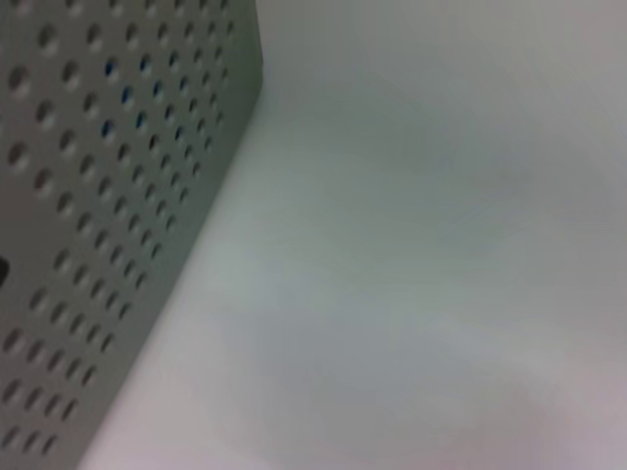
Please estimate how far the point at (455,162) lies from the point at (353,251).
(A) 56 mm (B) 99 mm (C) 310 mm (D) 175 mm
A
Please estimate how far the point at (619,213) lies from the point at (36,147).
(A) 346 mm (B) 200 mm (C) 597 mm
B
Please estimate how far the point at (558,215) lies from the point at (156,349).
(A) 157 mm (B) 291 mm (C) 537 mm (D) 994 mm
A
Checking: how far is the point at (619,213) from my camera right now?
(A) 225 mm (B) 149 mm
A
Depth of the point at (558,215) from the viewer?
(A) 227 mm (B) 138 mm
A
